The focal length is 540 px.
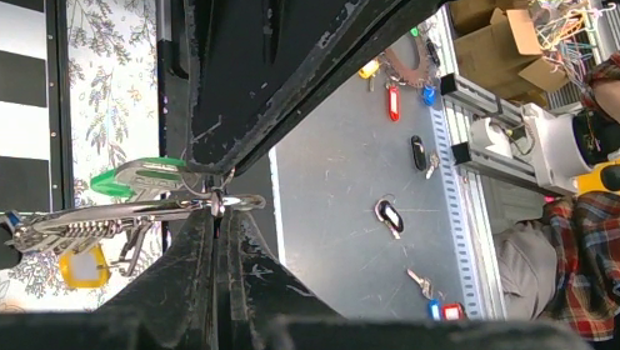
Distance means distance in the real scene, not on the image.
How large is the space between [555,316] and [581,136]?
316 mm

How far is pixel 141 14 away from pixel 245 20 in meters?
0.345

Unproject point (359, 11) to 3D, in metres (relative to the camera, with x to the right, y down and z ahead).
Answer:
(0.011, -0.037, 0.123)

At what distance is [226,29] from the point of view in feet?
0.458

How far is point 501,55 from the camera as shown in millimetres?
2980

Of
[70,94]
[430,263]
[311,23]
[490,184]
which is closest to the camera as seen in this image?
[311,23]

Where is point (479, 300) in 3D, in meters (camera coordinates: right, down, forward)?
(0.224, 0.169, 0.772)

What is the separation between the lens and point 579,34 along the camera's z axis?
3.226 meters

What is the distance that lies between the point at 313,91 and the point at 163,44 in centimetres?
34.8

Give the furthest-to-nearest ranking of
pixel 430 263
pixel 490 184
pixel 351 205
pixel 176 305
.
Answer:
1. pixel 490 184
2. pixel 430 263
3. pixel 351 205
4. pixel 176 305

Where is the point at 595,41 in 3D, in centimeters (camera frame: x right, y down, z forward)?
(175.8, -83.7, 359.7)

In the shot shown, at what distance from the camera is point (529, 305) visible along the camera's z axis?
0.924 m

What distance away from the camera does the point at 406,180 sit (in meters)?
0.705

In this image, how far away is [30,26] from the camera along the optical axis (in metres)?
0.338

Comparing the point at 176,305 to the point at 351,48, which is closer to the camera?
the point at 176,305

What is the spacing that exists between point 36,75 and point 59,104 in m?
0.024

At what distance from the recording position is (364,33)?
134 millimetres

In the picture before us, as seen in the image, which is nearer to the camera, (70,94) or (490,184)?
(70,94)

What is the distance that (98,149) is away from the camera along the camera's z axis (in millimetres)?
379

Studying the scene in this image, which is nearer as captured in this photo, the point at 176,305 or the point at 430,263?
the point at 176,305

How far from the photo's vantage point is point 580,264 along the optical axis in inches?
41.50

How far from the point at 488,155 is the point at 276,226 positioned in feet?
1.604

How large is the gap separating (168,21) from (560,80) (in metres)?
3.137
